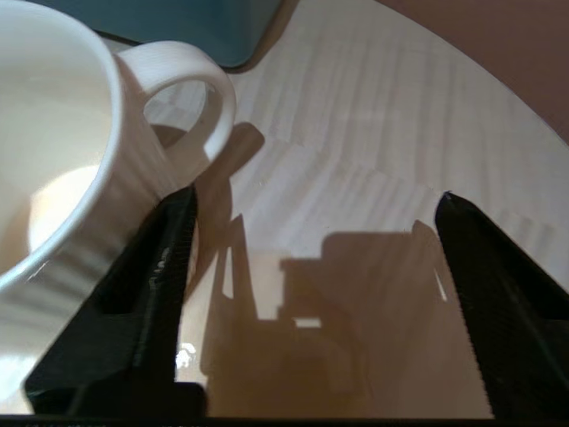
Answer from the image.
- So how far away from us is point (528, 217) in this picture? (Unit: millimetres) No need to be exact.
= 180
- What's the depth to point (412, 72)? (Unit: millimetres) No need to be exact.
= 216
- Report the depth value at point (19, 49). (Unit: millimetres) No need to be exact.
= 103
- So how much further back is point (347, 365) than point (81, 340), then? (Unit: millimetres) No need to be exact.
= 91
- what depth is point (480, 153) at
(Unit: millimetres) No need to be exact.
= 194
